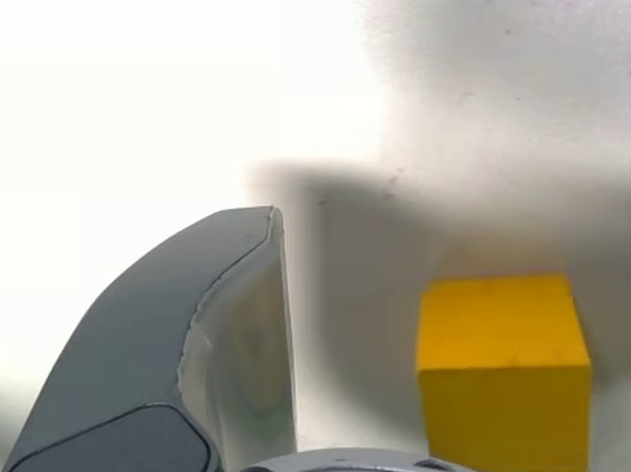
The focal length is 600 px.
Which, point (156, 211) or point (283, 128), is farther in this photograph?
point (156, 211)

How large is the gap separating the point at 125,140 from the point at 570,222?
0.428ft

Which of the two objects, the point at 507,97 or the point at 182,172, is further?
the point at 182,172

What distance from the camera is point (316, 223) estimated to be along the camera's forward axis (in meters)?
0.183

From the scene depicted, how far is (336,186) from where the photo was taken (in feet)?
0.578

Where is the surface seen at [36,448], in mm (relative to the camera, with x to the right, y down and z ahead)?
(-34, 26, 69)

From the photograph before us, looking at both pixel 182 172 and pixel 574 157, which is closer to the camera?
pixel 574 157

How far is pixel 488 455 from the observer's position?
0.161 m

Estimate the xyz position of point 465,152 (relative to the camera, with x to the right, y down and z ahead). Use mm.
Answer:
(40, -22, 164)

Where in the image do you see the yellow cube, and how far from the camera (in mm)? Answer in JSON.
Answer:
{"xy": [507, 377], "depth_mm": 149}

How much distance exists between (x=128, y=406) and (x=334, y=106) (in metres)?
0.111

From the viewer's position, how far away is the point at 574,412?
0.150 meters

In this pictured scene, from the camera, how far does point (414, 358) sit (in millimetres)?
200

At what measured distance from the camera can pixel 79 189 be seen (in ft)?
0.638

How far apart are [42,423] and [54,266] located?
6.08 inches

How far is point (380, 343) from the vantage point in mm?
199

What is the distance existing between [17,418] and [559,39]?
260 millimetres

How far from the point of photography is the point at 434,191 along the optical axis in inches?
6.71
